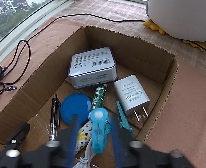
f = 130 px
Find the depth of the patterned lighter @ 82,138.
Approximately 16.6 centimeters
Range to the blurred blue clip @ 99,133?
Approximately 14.2 centimeters
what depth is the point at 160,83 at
Approximately 20.1 centimeters
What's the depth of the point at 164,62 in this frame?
Approximately 17.1 centimeters
